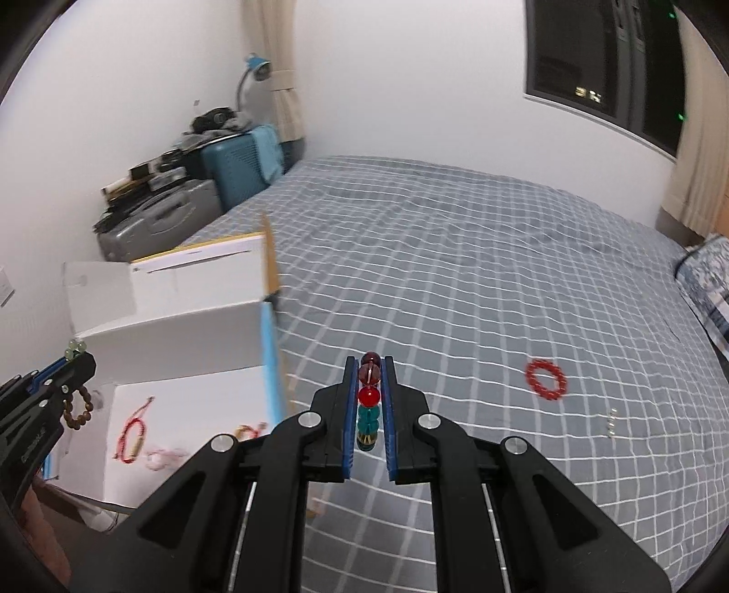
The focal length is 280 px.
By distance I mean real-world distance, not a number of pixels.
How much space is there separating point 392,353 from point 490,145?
960 mm

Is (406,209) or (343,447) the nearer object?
(343,447)

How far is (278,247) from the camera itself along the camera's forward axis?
2.174ft

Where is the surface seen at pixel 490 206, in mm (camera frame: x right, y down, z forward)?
(393, -303, 845)

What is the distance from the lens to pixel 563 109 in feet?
2.32

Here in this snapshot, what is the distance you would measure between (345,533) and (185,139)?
119.8cm

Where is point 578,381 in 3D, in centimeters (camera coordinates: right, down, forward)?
(33.3, 13.5, 35.1)

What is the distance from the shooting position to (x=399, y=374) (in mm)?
382

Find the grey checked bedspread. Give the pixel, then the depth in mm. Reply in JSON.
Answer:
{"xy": [456, 274], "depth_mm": 596}

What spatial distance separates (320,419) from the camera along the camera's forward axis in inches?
3.06

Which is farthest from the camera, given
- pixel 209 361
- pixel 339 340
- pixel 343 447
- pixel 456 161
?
pixel 456 161

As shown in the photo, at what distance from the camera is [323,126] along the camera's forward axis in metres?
1.09

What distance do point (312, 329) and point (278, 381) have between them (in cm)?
19.2

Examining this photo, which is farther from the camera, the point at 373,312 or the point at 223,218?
the point at 223,218

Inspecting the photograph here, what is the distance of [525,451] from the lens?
6.2cm

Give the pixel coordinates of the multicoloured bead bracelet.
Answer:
[368, 406]

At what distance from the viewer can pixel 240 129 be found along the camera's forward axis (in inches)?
34.69

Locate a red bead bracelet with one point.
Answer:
(546, 380)

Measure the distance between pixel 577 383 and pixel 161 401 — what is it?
648mm

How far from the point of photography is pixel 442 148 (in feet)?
3.29
